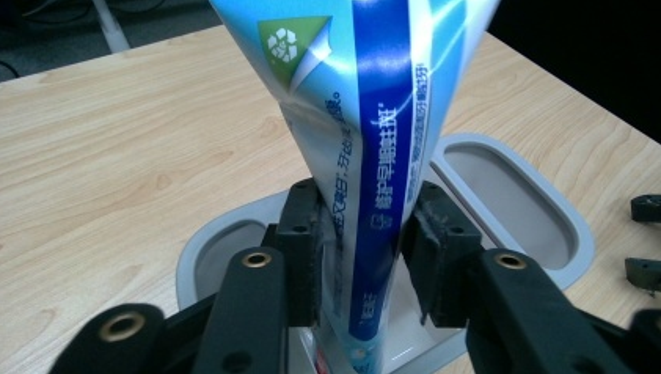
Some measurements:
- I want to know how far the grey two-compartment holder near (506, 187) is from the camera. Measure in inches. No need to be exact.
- Approx. 6 in
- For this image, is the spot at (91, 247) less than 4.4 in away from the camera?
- No
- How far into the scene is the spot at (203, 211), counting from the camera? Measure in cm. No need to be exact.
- Approx. 25 cm
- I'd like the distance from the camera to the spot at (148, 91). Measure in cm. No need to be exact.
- Approx. 32 cm
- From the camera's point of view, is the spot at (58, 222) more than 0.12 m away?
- Yes
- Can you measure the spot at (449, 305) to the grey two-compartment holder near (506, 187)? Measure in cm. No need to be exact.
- Approx. 10 cm
